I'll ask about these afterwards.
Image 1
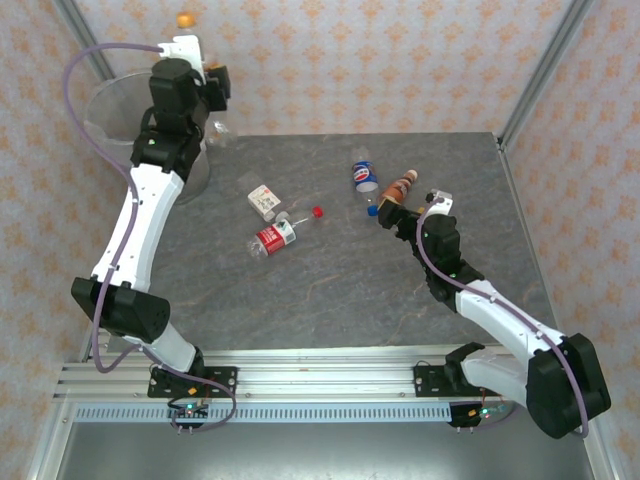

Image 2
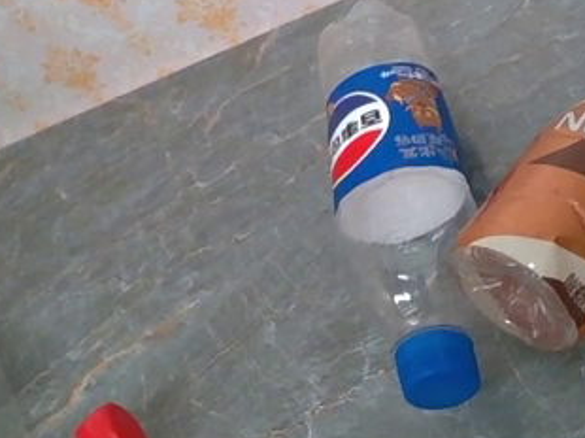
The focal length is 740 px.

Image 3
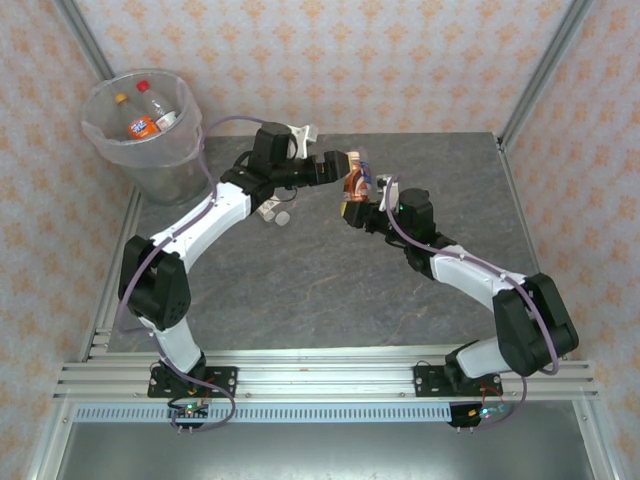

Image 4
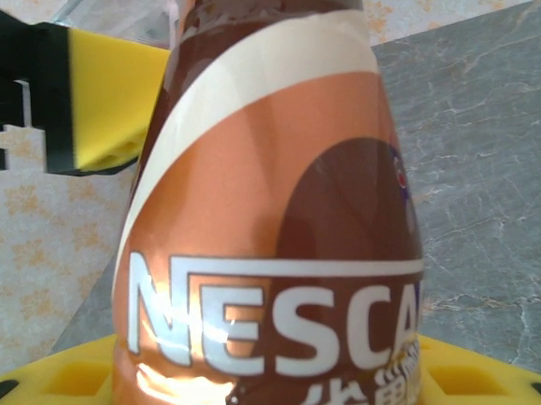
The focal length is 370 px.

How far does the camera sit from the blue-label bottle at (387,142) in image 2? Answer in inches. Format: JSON {"answer_in": 13.2}
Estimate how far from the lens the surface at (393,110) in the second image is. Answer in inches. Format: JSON {"answer_in": 13.7}
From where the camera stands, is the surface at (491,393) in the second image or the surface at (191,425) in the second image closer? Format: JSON {"answer": "surface at (491,393) in the second image"}
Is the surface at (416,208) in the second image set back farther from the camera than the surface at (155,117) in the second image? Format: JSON {"answer": false}
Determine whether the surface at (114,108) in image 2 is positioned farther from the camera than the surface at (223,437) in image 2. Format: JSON {"answer": true}
